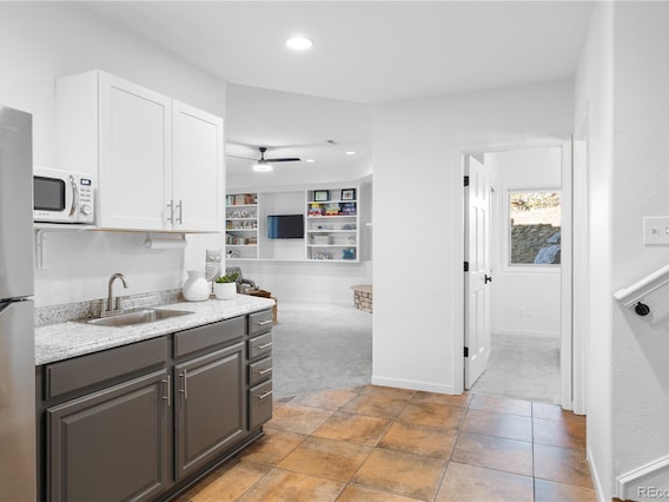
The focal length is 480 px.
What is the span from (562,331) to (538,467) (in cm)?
128

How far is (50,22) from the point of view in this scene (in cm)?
235

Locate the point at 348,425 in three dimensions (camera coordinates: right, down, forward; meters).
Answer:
(0.09, 1.19, 3.28)

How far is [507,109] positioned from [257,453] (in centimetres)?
306

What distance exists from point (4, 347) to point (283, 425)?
2.11 meters

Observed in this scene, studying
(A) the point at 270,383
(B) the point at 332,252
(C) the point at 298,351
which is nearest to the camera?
(A) the point at 270,383

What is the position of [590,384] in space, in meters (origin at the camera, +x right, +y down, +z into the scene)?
(1.42, 0.74, 2.66)

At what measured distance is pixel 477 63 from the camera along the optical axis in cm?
328

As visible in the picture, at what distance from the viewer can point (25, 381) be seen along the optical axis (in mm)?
1552

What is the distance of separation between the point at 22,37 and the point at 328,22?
4.95 ft

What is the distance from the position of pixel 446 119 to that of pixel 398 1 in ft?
5.10

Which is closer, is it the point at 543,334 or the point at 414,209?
the point at 414,209

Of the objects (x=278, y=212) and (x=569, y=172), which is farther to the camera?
(x=278, y=212)

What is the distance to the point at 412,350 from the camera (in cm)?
407

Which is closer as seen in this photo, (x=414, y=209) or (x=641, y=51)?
(x=641, y=51)

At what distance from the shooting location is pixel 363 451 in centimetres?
288

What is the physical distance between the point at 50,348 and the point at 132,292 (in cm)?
104

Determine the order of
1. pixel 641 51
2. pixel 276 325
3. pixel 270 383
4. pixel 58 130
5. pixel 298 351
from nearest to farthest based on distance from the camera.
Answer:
pixel 641 51, pixel 58 130, pixel 270 383, pixel 298 351, pixel 276 325

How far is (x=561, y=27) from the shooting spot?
2767mm

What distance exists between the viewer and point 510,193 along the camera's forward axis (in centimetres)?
660

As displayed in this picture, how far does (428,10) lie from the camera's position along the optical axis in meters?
2.57

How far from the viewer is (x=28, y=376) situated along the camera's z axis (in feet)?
5.13

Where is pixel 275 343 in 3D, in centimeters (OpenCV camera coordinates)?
(-73, 113, 591)
